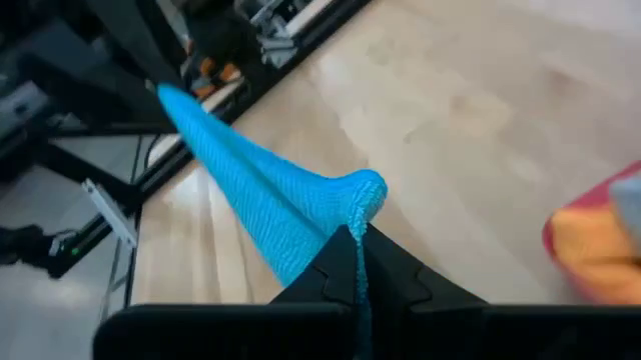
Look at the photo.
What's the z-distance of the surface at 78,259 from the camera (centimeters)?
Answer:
around 69.4 centimeters
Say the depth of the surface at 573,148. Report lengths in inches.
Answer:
around 10.0 inches
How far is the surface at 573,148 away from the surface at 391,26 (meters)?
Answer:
around 0.322 meters
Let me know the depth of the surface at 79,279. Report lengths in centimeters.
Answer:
around 265.4 centimeters
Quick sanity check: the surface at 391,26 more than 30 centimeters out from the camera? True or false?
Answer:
true
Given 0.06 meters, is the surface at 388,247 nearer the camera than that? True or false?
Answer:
false
